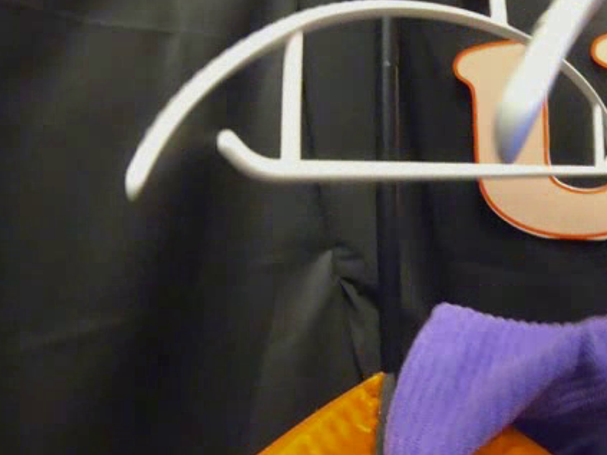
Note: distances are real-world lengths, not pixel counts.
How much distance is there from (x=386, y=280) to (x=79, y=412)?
0.392 metres

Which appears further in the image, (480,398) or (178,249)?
(178,249)

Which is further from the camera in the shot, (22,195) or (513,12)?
(513,12)

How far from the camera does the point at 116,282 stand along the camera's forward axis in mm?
514

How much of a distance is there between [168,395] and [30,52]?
494 millimetres

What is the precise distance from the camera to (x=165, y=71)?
0.577 metres

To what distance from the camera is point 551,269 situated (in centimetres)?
62.0

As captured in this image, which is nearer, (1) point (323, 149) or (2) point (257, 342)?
(2) point (257, 342)

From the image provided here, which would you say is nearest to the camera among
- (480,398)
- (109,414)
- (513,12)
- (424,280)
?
(480,398)

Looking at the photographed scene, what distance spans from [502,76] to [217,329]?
60.3cm

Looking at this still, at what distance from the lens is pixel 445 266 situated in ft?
2.492

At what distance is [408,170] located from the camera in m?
0.193

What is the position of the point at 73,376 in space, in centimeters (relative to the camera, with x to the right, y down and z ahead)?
(-26.4, 19.4, 44.5)

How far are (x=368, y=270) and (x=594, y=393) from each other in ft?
2.467

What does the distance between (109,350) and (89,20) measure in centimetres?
43.4

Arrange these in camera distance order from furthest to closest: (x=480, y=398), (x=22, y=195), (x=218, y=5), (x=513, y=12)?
(x=218, y=5) > (x=513, y=12) > (x=22, y=195) > (x=480, y=398)

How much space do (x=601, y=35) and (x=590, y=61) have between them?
49 millimetres

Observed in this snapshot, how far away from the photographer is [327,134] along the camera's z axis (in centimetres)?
84.7

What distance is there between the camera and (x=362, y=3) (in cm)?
17.2

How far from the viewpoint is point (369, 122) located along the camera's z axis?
2.568ft

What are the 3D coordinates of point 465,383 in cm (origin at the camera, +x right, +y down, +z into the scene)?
(3.9, 4.7, 10.6)

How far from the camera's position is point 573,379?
0.107 m

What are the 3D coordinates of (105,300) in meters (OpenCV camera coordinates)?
(-0.234, 0.101, 0.498)
